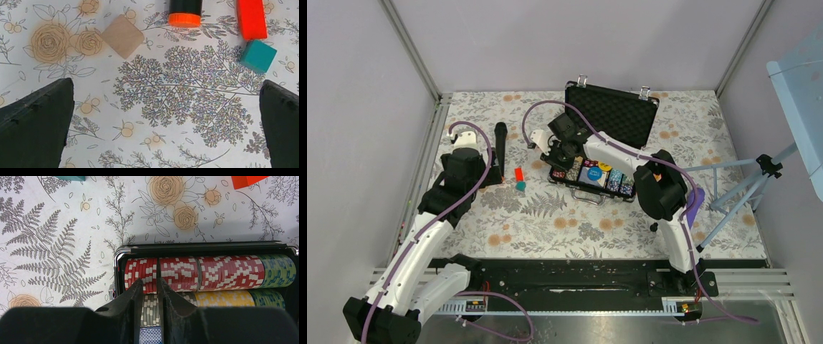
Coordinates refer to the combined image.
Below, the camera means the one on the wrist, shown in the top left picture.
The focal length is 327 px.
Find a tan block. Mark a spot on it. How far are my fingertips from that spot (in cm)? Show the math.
Where the fingertips would meet: at (163, 86), depth ≈ 14.9 cm
Tan block: at (122, 35), depth ≈ 32.2 cm
Ahead = object depth - fingertip depth = 32.2 - 14.9 = 17.3 cm
Right of the fingertips ≈ -4.3 cm
Down from the fingertips ≈ -2.8 cm
Distance = √(ahead² + right² + down²) = √(17.3² + (-4.3)² + (-2.8)²) = 18.0 cm
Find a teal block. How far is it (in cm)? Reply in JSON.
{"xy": [257, 56], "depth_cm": 31.4}
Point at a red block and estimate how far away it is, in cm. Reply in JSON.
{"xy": [251, 12], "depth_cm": 32.9}
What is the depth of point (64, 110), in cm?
13.7
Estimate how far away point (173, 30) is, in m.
0.342
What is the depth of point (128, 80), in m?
0.335
